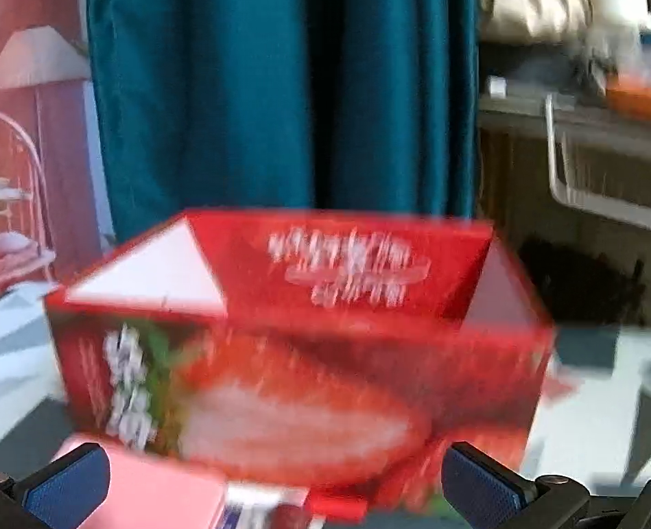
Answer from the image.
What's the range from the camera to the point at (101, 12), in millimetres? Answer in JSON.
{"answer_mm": 473}

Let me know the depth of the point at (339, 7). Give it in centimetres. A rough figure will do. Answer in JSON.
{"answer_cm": 51}

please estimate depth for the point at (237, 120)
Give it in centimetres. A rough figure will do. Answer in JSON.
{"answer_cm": 52}

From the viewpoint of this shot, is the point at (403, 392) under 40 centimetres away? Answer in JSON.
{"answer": true}

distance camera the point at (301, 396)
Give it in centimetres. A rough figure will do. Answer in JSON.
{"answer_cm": 27}

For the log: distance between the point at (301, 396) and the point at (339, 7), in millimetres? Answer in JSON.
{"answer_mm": 429}

